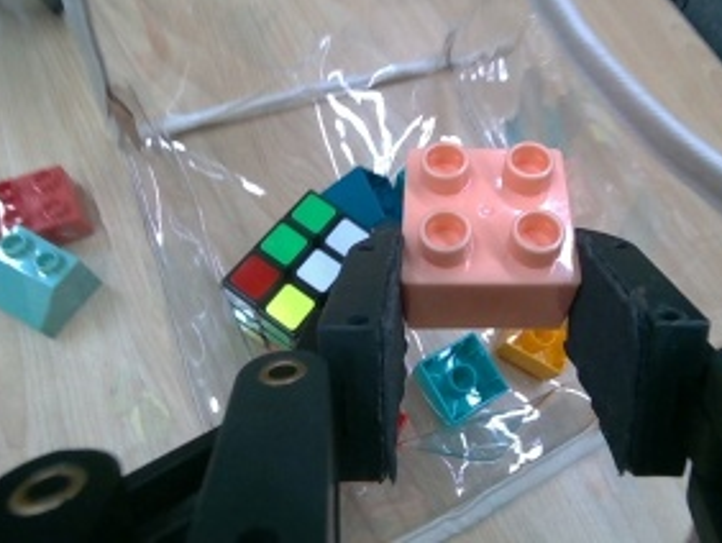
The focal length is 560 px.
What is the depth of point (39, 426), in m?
0.233
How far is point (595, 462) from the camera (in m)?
0.275
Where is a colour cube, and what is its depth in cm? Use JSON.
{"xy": [290, 265], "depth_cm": 22.5}
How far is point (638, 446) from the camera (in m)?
0.071
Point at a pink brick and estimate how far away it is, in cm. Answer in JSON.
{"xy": [487, 236], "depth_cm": 9.2}
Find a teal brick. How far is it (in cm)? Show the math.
Location: (459, 380)
Endpoints: (429, 399), (493, 361)
Span in pixels = √((493 − 429)² + (399 − 361)²) = 74 px
True span ≈ 3.4 cm
Distance from the camera = focal length × true span / span in pixels = 560 × 3.4 / 74 = 25.7 cm
